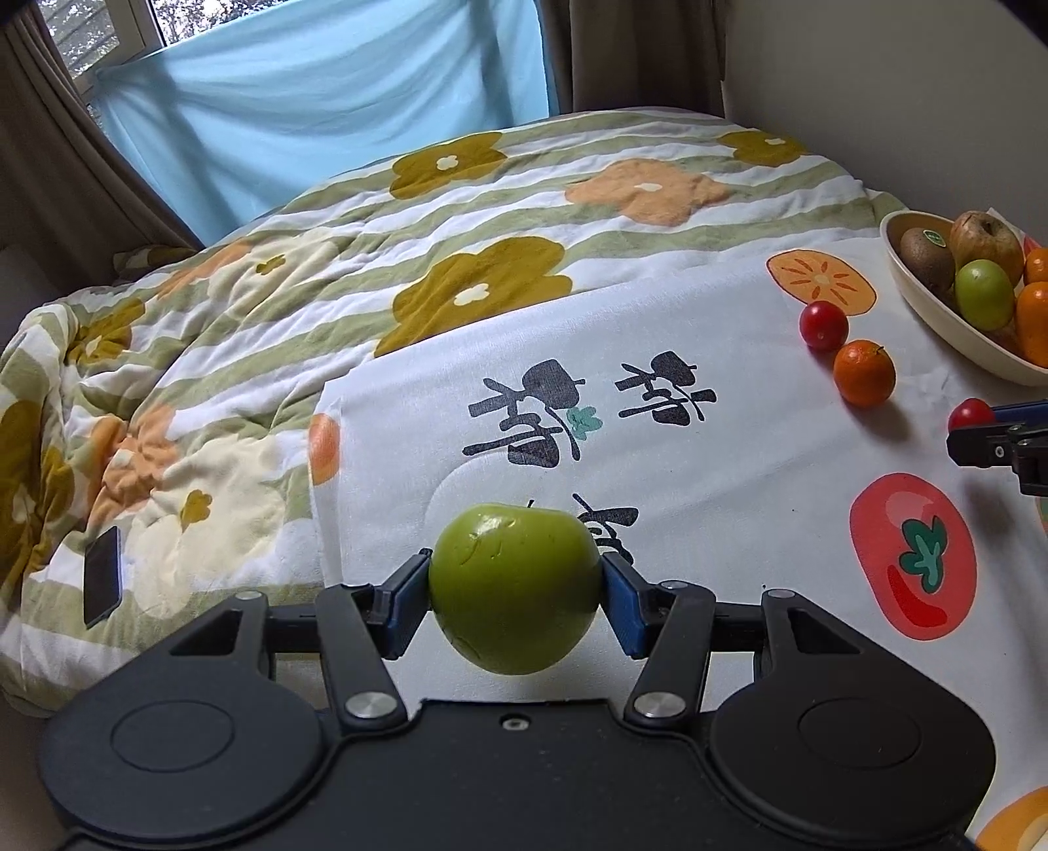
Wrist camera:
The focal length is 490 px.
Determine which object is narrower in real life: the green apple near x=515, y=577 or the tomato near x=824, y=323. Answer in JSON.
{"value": "tomato"}
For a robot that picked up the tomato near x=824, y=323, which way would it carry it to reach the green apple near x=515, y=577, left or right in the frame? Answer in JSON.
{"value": "left"}
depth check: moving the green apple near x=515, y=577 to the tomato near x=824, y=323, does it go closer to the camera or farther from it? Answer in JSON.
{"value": "farther"}
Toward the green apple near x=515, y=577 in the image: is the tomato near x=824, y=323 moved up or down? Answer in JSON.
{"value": "down"}
